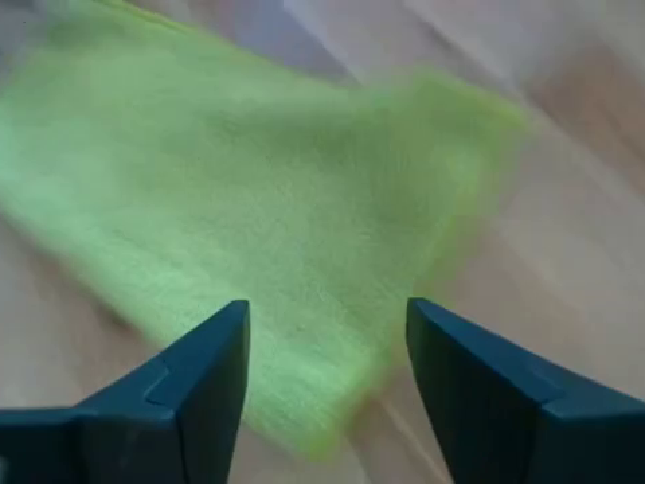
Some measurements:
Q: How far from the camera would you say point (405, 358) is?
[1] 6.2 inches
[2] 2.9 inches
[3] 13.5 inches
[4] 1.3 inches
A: 1
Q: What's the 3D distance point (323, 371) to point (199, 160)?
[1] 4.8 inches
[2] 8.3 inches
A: 1
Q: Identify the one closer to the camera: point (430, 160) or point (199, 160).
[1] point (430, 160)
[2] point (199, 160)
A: 1
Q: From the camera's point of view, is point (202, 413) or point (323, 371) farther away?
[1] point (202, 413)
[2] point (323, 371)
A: 2
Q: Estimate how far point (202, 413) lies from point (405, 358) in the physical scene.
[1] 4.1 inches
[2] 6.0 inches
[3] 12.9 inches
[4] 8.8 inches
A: 1
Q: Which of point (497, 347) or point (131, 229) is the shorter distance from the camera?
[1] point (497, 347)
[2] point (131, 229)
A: 1
